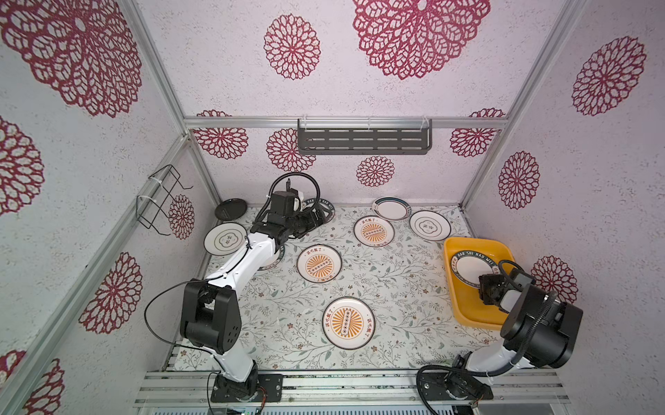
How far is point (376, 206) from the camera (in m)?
1.233
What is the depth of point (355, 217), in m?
1.207
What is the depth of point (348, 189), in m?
1.239
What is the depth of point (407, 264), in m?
1.039
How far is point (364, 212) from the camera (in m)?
1.222
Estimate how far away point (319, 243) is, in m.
1.108
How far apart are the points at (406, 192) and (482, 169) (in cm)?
32.8
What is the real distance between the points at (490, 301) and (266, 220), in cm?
94.2
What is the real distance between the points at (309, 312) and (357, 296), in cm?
18.3
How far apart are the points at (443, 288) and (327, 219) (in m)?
0.532
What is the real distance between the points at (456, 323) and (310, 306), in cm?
50.7
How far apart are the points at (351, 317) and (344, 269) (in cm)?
19.7
